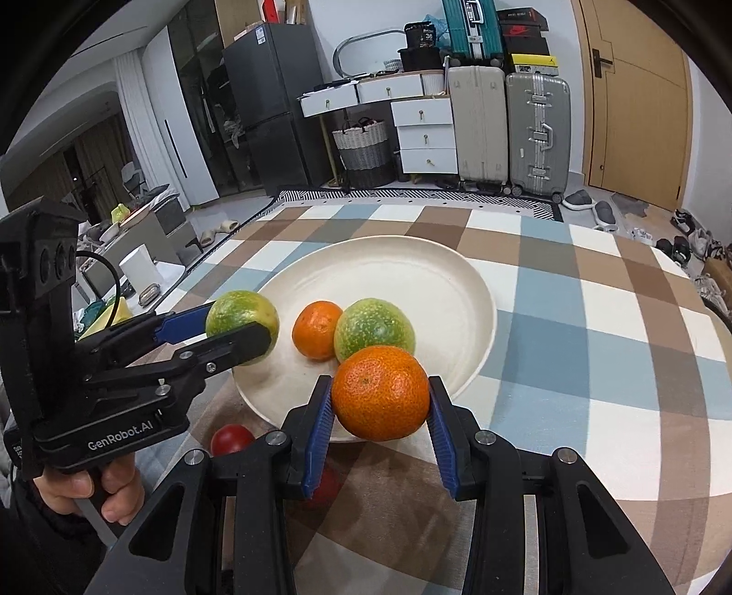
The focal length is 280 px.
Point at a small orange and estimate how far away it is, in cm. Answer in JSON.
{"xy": [379, 391], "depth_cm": 9.7}
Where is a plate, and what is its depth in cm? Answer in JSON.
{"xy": [446, 298], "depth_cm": 21.8}
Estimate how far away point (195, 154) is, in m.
2.104
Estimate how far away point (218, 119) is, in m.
1.737
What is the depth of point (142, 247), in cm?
51.5
